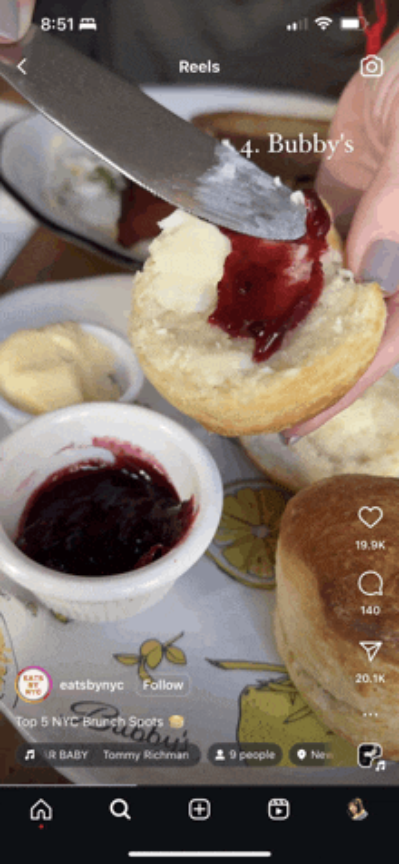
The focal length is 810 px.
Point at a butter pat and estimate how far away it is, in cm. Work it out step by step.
Location: (187, 264)
Opposite edges: (180, 314), (193, 216)
Span in the image = sqrt((193 - 180)^2 + (314 - 216)^2) = 99 px
True span ≈ 2.8 cm
Depth = focal length * true span / span in the image = 810 * 2.8 / 99 = 22.9 cm
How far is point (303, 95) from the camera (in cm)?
22.0
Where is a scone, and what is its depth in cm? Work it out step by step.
Location: (253, 324)
Opposite edges: (133, 313), (381, 334)
Span in the image = sqrt((381 - 133)^2 + (334 - 313)^2) = 249 px
True span ≈ 6.7 cm
Depth = focal length * true span / span in the image = 810 * 6.7 / 249 = 21.8 cm
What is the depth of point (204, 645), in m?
0.236
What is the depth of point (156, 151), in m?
0.190
